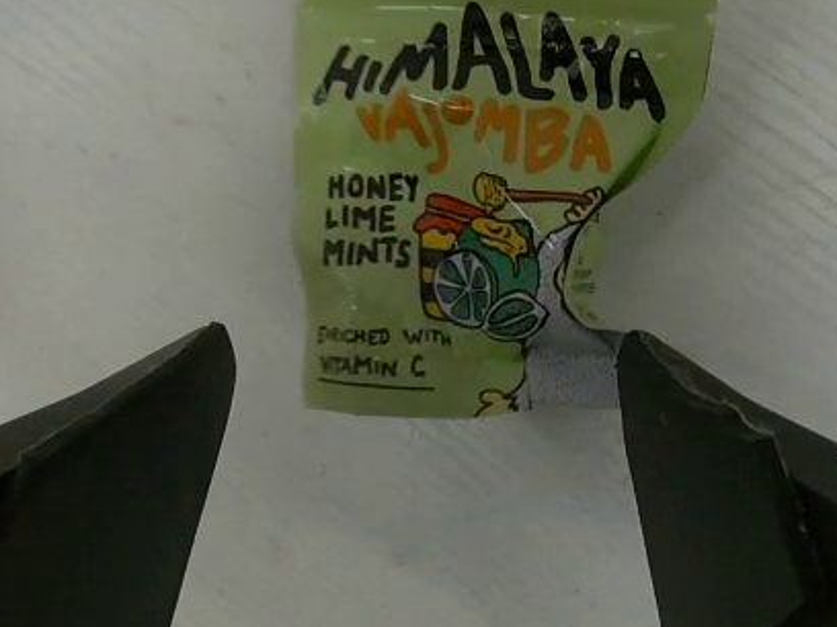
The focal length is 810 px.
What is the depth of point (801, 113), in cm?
16.2
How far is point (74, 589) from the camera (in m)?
0.09
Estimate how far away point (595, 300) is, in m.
0.18
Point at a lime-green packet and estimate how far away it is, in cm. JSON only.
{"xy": [505, 62], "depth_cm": 16.1}
